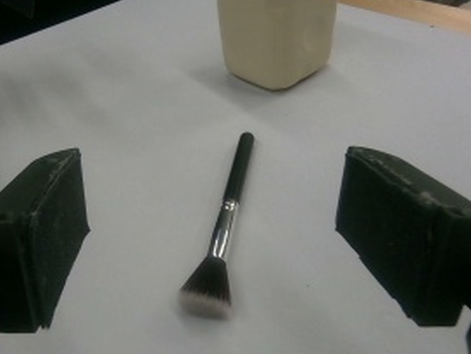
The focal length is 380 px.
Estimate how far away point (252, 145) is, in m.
0.28
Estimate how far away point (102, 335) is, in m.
0.20
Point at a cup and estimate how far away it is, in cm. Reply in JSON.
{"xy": [275, 26], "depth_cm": 29.2}
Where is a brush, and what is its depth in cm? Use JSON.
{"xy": [221, 227], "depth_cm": 22.8}
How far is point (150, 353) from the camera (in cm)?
18.6
